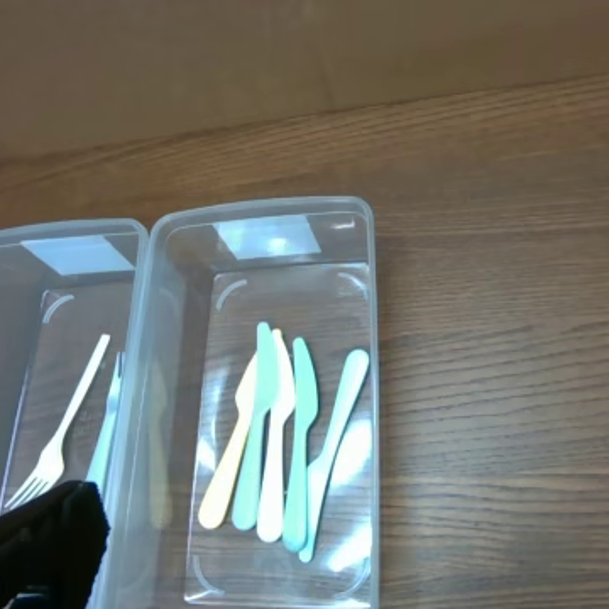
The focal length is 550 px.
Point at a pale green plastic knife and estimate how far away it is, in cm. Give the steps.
Position in the image: (247, 493)
Endpoints: (244, 530), (271, 332)
Size in the image = √((271 - 244)² + (530 - 332)²) = 200 px
True size ≈ 16.7 cm
Depth = focal length × true size / size in the image = 550 × 16.7 / 200 = 45.9 cm
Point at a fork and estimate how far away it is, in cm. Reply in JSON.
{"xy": [48, 471], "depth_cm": 49.4}
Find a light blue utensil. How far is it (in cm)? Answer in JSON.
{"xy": [356, 364], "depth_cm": 47.6}
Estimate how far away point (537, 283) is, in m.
0.484
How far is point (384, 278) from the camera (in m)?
0.511
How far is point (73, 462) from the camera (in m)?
0.494
